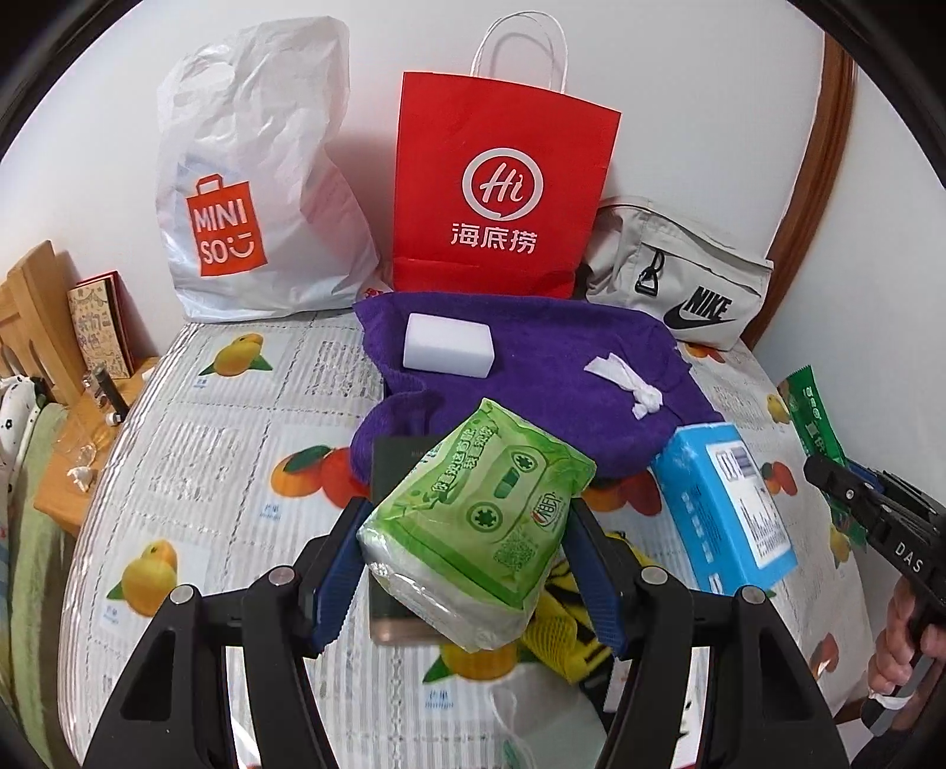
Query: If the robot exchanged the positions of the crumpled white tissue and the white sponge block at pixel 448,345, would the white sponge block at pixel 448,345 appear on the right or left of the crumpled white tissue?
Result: Right
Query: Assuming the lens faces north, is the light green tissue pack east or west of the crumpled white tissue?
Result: West
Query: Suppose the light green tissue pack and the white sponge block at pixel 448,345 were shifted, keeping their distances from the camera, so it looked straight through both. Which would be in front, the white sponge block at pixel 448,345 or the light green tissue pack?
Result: The light green tissue pack
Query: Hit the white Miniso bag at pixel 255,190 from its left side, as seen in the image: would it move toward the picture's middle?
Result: Yes
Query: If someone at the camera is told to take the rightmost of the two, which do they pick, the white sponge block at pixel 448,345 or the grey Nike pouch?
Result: The grey Nike pouch
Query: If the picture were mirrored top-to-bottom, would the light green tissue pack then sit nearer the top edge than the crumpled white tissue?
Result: Yes
